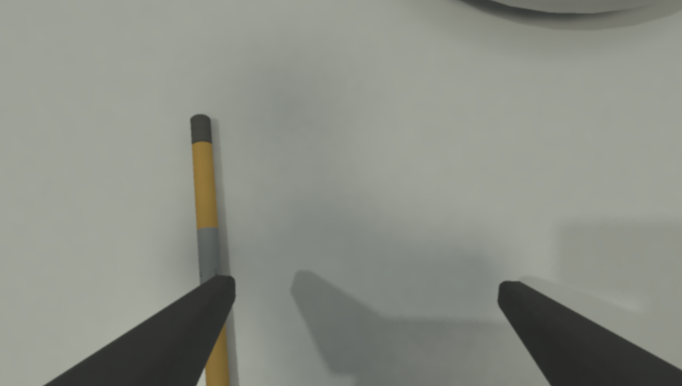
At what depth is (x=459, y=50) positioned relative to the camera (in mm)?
203

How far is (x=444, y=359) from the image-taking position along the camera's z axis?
0.169m

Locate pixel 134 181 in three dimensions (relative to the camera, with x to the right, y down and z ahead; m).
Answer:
(-0.094, -0.005, 0.201)

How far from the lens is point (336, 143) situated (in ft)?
0.644

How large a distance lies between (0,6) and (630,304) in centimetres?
32.9

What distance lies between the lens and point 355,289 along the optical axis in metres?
0.179

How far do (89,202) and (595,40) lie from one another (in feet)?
0.778

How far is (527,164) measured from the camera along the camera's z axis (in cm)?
18.6

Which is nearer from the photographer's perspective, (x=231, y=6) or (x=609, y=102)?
(x=609, y=102)

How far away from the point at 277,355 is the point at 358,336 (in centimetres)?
3.3

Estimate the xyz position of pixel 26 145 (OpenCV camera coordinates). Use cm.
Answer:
(-15.0, -2.3, 21.1)

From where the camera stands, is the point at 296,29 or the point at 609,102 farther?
the point at 296,29

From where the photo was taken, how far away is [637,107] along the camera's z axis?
18.8 centimetres

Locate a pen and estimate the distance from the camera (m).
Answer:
(208, 239), 0.181 m

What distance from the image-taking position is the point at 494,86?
197 mm

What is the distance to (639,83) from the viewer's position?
0.191 meters

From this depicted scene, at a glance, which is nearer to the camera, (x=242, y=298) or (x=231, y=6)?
(x=242, y=298)

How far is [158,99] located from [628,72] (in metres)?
0.211
